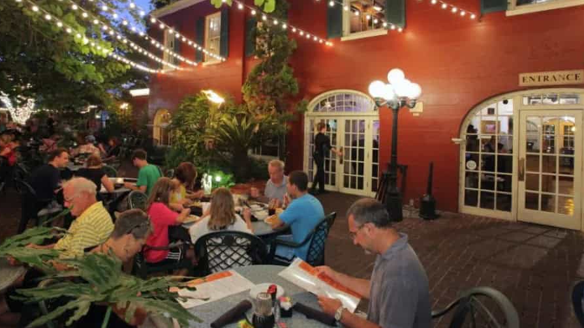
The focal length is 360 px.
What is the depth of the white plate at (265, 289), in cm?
199.4
